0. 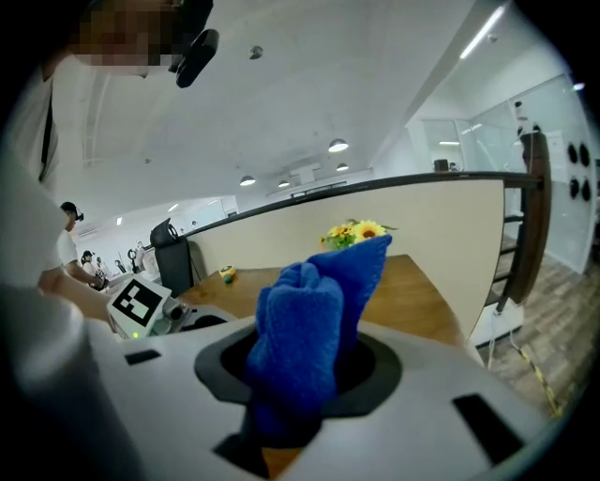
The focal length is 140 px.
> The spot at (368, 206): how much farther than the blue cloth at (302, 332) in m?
~0.40 m.
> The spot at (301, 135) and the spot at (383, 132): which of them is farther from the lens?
The spot at (301, 135).
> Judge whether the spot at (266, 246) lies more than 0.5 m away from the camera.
Yep.
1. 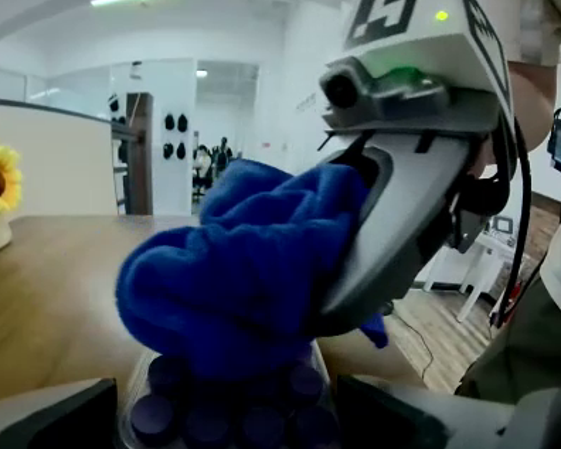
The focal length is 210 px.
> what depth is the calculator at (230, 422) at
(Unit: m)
~0.06 m.
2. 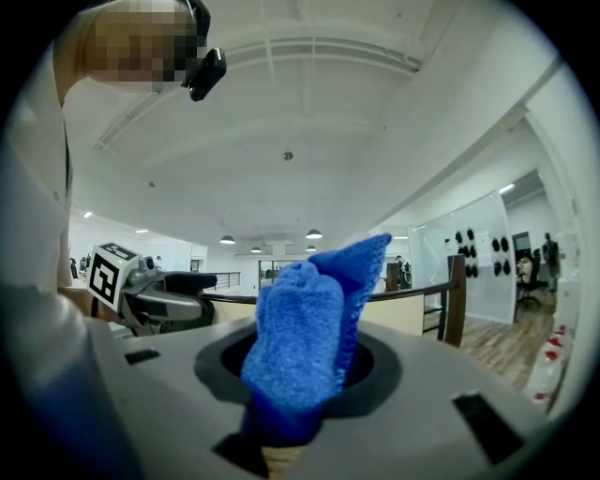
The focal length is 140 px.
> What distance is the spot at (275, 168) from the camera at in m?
~2.94 m.
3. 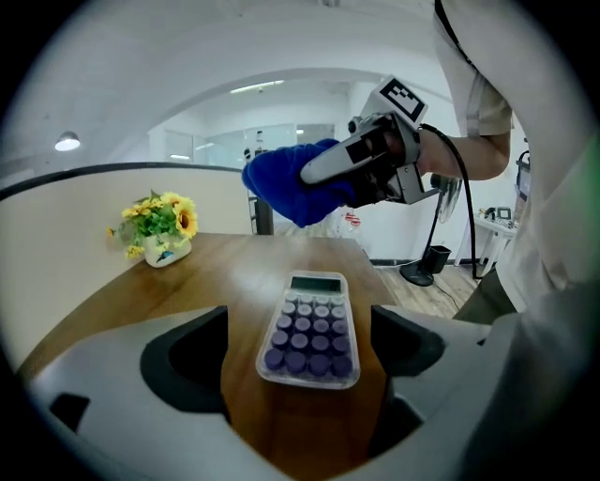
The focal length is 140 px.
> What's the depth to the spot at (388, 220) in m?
~1.51 m.
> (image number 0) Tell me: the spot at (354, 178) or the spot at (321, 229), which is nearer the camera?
The spot at (321, 229).
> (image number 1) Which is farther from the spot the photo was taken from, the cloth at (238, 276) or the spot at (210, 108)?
The spot at (210, 108).
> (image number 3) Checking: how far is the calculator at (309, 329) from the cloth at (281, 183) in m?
~0.16 m.
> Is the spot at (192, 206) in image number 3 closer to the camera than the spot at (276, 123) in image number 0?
Yep.
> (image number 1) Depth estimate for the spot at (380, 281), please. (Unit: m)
~0.07 m.
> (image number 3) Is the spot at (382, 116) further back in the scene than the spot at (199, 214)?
Nope.
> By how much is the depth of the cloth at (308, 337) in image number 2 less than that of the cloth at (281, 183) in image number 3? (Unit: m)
0.08 m.
